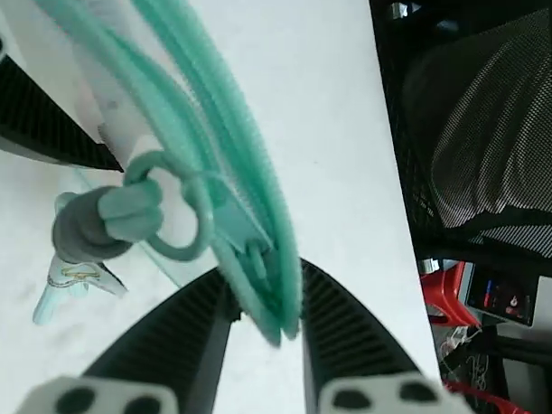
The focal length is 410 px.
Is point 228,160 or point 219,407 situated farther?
point 219,407

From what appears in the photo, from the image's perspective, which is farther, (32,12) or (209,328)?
(32,12)

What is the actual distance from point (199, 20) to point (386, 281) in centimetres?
37.0

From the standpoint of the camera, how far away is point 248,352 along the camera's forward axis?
1.212 ft

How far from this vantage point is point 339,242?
46.4 centimetres

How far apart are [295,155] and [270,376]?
0.216 metres

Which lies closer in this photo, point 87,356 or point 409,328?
point 87,356

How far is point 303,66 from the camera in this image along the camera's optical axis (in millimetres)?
436

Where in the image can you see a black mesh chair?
(491,127)

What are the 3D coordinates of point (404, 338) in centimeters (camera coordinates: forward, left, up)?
(54.6, -16.9, -17.3)

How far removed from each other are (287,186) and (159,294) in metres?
0.166

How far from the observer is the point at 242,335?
365mm

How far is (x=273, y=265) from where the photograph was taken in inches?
4.62

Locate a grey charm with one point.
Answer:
(85, 230)

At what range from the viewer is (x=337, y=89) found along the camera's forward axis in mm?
471

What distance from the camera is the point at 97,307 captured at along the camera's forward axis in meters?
0.280

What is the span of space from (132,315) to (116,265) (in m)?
0.039

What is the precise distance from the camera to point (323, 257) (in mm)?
444

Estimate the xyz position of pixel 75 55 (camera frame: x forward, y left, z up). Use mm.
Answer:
(273, 134, 101)
